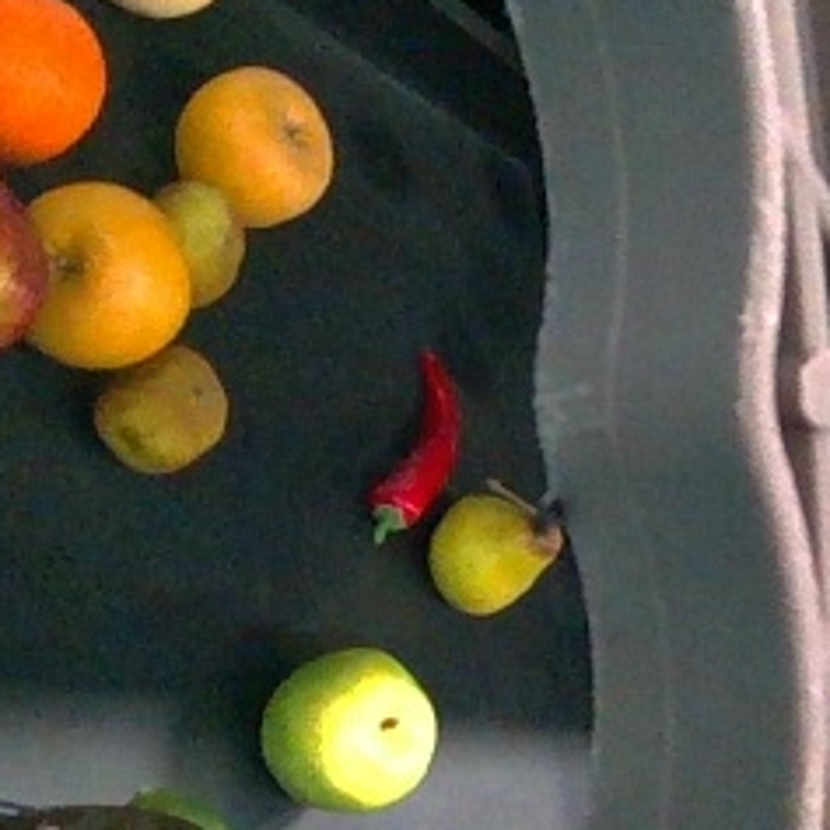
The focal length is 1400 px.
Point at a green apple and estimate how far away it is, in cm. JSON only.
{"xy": [351, 726], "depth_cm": 59.7}
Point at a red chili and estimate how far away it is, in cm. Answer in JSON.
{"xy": [411, 495], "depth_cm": 73.6}
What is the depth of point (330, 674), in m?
0.609
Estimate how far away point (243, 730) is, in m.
0.617
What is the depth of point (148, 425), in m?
0.588
